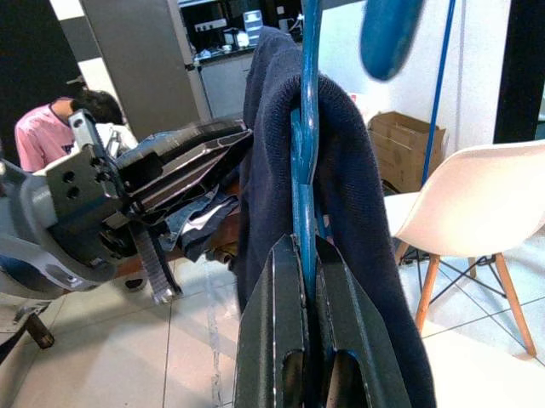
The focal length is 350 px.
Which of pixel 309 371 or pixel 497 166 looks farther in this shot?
pixel 497 166

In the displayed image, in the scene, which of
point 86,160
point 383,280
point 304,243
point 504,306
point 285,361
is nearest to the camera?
point 285,361

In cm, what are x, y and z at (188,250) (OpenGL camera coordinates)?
(-16.5, -10.1, -68.3)

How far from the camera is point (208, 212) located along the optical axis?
0.73 meters

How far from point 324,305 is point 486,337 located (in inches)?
48.53

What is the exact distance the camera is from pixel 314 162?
9.6 centimetres

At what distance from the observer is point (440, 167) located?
0.74m

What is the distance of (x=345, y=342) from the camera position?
6.6 cm

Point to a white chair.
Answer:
[460,213]

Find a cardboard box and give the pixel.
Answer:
[400,145]

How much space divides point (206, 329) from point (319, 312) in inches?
50.49

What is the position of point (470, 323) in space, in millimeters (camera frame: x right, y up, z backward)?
(635, -398, -1092)

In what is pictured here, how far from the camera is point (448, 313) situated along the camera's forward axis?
1.14m

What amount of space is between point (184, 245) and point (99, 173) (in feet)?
1.77

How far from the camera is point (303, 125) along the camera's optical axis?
9.3 centimetres

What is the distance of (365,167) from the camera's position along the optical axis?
0.360ft

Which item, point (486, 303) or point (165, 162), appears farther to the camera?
point (486, 303)

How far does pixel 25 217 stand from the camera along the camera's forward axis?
149 millimetres

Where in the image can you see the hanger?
(304, 127)
